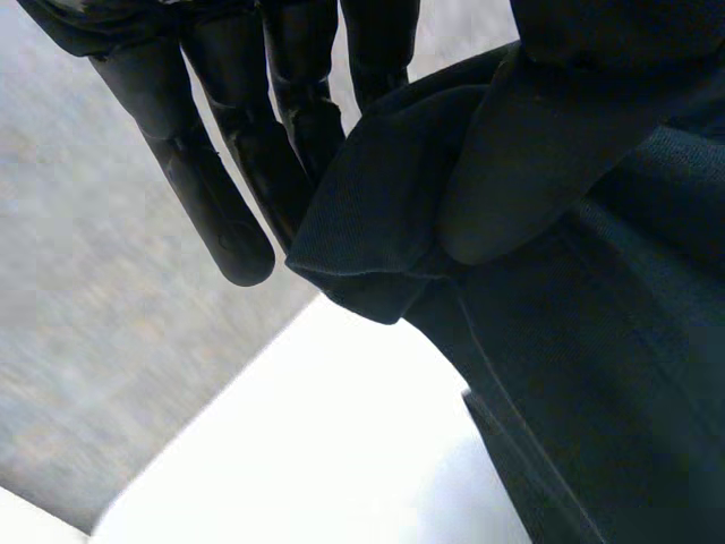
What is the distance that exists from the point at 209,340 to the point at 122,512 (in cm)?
24.5

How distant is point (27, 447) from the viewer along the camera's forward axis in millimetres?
572

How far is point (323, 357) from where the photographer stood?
23.04 inches

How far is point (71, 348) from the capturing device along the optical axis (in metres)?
0.577

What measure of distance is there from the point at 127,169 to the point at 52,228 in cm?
11.6

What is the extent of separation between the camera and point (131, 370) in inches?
24.11

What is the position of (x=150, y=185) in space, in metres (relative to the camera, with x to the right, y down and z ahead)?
(-0.284, -0.121, 0.589)

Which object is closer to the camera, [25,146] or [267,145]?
[267,145]

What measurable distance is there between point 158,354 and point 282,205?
1.866 feet

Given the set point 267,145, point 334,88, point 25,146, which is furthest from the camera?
point 334,88

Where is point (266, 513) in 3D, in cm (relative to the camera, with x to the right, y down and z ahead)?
(-8.9, 21.8, 40.4)

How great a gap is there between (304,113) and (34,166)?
0.545m

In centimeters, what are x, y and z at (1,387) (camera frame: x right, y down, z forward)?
(-45.1, 13.9, 55.0)

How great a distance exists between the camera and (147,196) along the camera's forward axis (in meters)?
0.590

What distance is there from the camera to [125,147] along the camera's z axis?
570 mm

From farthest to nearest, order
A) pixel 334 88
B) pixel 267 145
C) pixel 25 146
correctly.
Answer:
pixel 334 88 > pixel 25 146 > pixel 267 145

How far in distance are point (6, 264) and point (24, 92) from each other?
20.5 cm

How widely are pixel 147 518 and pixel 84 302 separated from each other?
0.281 meters

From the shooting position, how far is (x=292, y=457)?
453 mm

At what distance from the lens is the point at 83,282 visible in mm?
572

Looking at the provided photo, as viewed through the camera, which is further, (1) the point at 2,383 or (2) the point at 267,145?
(1) the point at 2,383

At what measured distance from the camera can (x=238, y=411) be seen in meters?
0.586
